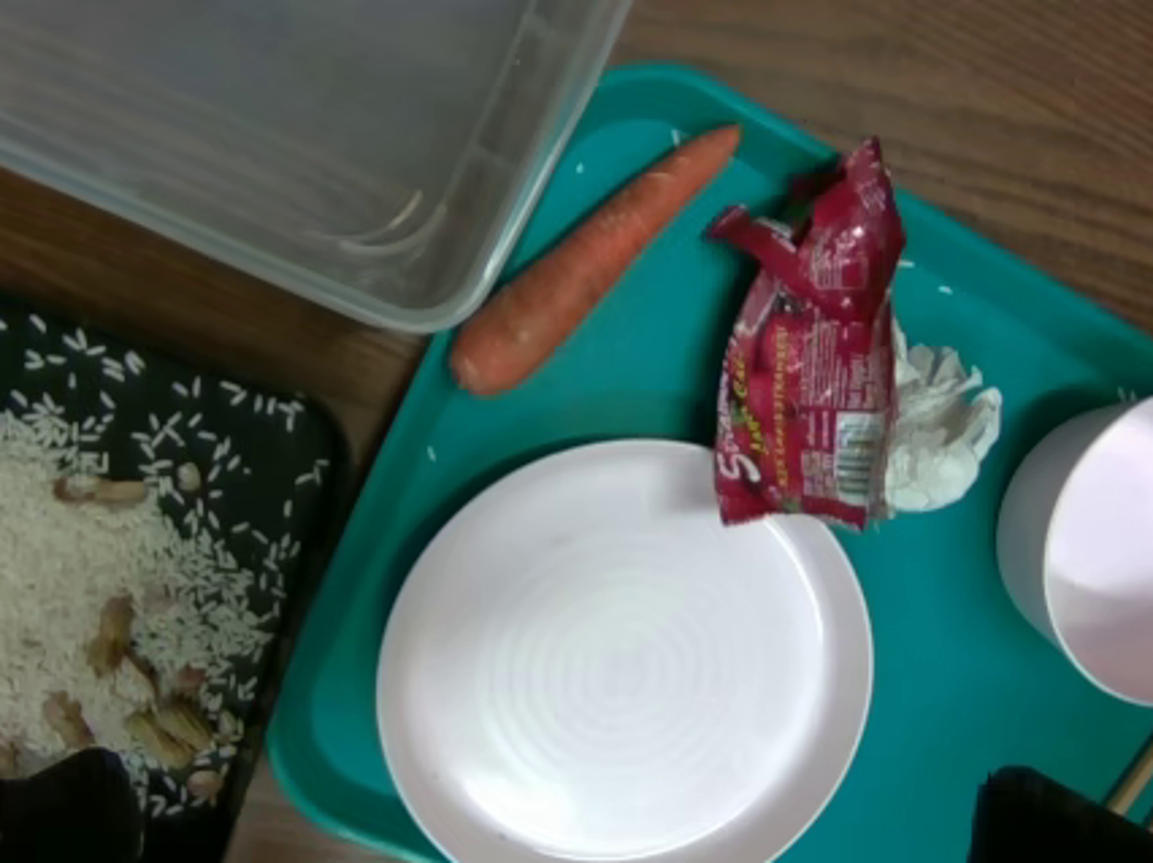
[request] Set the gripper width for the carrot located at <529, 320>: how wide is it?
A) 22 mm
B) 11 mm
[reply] A
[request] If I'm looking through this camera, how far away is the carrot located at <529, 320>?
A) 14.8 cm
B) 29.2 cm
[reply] B
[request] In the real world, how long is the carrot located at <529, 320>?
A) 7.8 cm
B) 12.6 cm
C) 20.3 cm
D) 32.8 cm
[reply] B
